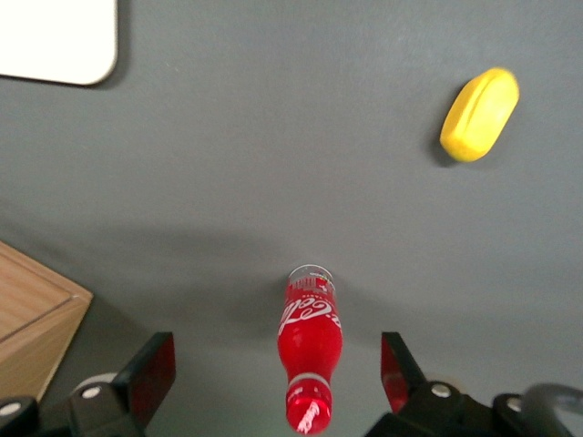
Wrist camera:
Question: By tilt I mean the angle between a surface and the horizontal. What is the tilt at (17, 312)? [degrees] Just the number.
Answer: 88

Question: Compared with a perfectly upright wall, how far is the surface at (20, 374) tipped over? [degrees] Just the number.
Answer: 0

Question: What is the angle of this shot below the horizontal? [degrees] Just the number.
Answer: 76

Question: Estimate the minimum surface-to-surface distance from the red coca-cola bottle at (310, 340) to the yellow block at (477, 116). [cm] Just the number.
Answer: 16

